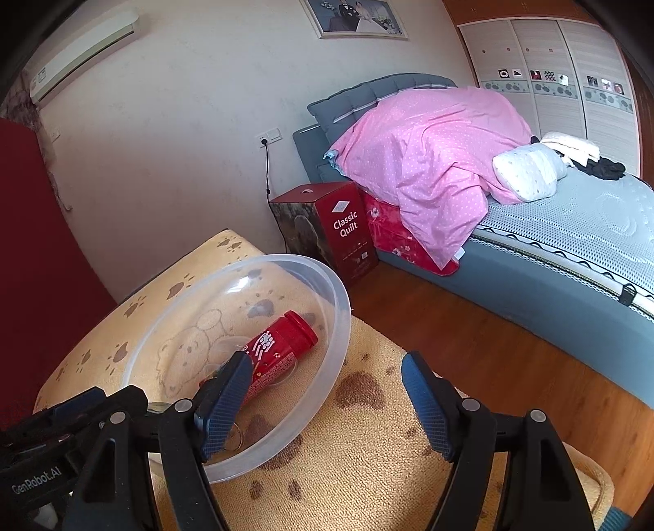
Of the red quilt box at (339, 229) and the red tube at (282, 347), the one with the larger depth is the red quilt box.
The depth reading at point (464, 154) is 737 mm.
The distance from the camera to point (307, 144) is 1435 mm.
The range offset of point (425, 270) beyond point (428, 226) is 189 mm.
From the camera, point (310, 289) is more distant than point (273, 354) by 89 mm.
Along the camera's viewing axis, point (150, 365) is 228 mm out.
